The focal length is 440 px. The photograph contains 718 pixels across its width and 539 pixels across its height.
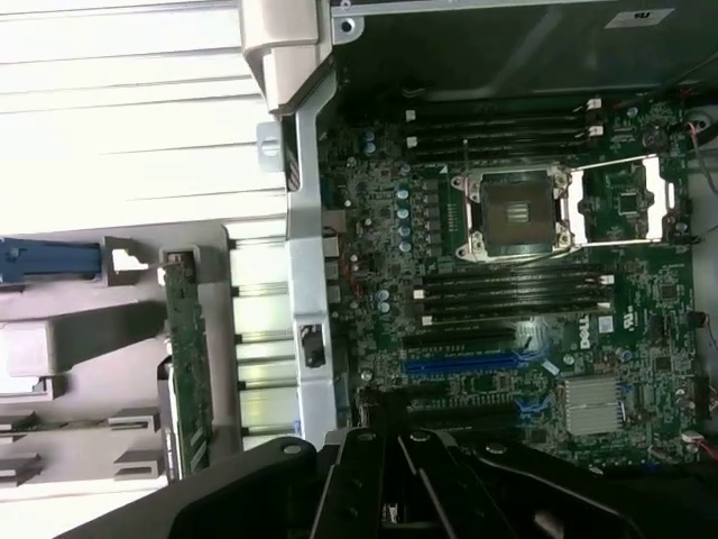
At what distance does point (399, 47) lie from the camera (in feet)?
0.83

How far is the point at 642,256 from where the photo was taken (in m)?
0.35

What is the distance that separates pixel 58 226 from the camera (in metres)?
0.37

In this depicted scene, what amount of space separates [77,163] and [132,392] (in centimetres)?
19.8

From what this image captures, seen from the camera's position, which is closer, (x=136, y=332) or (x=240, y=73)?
(x=136, y=332)

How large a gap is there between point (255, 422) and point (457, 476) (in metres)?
0.32

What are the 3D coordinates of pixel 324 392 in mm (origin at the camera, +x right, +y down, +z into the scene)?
(-15, 54, 204)

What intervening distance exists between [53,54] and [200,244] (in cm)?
20.2

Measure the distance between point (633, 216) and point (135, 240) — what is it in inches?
16.06

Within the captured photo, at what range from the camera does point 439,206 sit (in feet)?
1.15

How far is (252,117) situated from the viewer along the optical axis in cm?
36.5

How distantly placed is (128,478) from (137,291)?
148 mm

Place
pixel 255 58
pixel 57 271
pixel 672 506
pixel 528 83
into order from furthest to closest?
pixel 528 83 > pixel 57 271 > pixel 255 58 > pixel 672 506

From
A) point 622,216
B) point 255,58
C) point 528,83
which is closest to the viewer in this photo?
point 255,58

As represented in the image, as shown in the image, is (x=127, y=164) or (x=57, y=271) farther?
(x=127, y=164)

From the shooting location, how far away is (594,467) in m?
0.36

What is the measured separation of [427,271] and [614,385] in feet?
0.57

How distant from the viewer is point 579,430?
1.150ft

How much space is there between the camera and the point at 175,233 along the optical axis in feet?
1.20

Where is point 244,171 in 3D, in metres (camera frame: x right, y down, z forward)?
(-0.095, -0.086, 0.367)

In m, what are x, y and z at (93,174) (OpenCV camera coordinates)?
(-0.222, -0.084, 0.367)

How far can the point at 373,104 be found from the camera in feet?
1.12

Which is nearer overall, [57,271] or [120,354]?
[57,271]
